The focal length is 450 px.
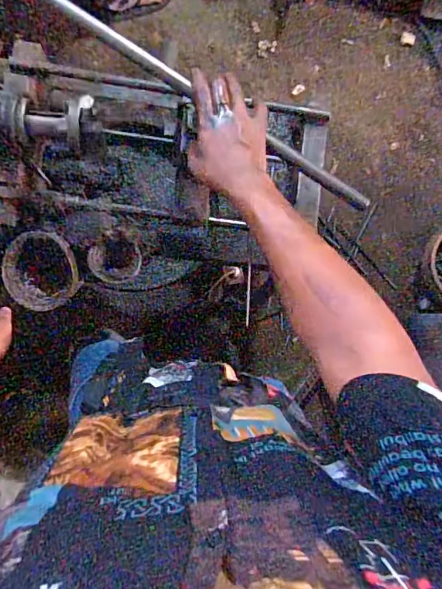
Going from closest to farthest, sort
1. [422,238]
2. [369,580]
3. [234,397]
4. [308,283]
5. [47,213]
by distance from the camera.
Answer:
1. [369,580]
2. [308,283]
3. [234,397]
4. [47,213]
5. [422,238]

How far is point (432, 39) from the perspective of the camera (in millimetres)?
1522

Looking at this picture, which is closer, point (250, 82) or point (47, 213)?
point (47, 213)

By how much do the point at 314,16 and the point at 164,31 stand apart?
482mm

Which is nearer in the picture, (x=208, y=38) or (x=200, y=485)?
(x=200, y=485)

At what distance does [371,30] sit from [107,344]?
1.416 m

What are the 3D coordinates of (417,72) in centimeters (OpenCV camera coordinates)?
(68.1, -76.9, 154.2)

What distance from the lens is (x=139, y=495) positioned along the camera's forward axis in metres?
0.275

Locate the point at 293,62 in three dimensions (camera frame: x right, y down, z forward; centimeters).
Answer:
(24.1, -76.7, 146.9)

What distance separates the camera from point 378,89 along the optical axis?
60.28 inches

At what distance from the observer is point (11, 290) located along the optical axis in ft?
2.354

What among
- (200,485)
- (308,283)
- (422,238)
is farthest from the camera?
(422,238)

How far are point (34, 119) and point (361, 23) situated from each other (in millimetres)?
1277

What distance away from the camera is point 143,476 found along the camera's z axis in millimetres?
301

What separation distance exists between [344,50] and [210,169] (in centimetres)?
125.8

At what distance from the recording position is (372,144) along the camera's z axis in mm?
1517

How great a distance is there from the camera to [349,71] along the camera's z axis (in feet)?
4.925

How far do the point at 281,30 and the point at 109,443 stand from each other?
1463mm

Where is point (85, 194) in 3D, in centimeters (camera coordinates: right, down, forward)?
(-21.7, -16.0, 71.1)

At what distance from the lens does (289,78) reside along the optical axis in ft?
4.866

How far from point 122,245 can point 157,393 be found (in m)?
0.336

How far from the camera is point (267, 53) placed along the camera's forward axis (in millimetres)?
1456

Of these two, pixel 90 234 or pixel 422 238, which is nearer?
pixel 90 234
